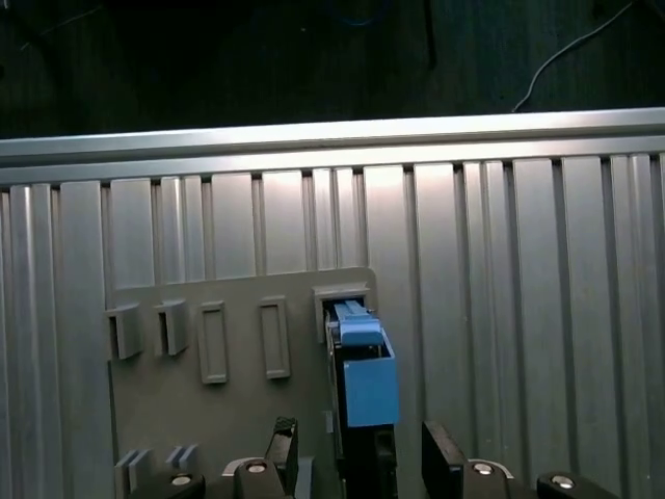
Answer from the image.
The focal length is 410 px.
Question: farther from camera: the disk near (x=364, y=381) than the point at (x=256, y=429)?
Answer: No

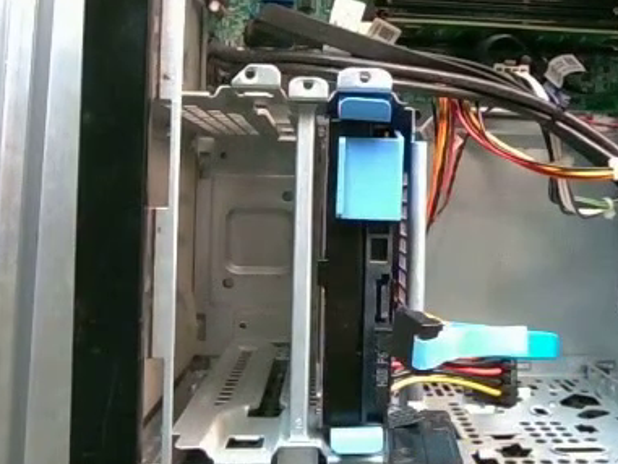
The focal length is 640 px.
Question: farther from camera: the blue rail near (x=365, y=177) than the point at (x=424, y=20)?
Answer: No

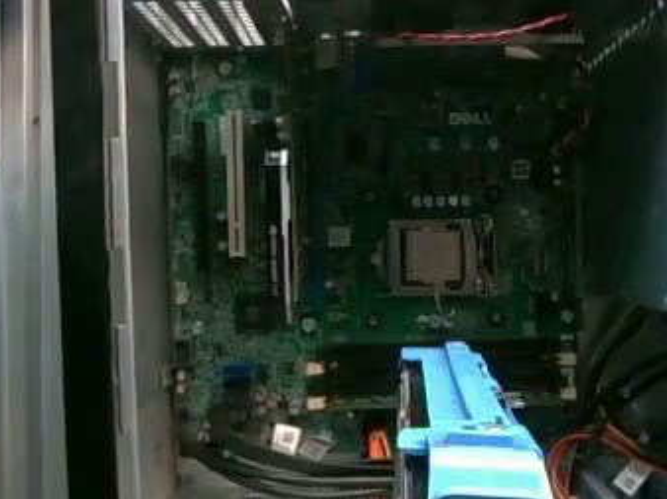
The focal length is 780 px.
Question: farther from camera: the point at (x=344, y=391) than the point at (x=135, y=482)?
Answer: Yes

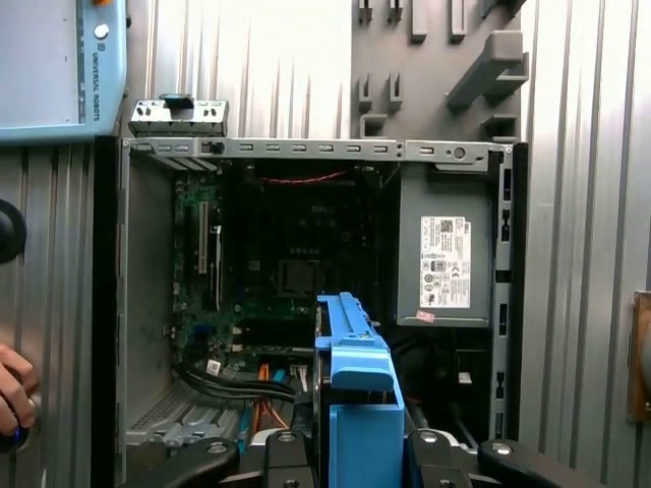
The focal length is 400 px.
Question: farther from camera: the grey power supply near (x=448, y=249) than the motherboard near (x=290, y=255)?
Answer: No

